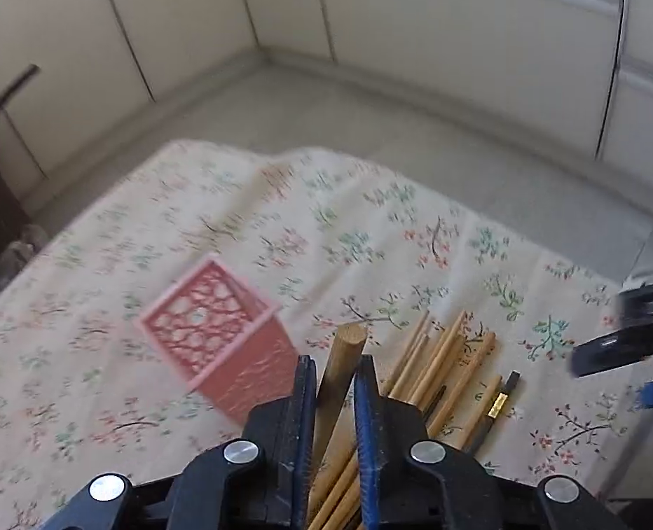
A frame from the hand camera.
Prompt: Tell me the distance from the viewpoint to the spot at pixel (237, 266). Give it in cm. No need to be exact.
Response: 42 cm

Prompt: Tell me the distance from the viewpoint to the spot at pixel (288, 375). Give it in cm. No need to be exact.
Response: 31 cm

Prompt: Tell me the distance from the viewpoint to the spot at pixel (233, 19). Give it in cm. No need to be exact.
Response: 120 cm

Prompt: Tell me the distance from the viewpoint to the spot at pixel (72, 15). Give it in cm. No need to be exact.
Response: 86 cm

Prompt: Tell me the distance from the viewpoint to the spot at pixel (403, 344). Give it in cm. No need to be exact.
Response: 33 cm

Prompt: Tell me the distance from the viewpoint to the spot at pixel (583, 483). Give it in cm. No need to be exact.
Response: 23 cm

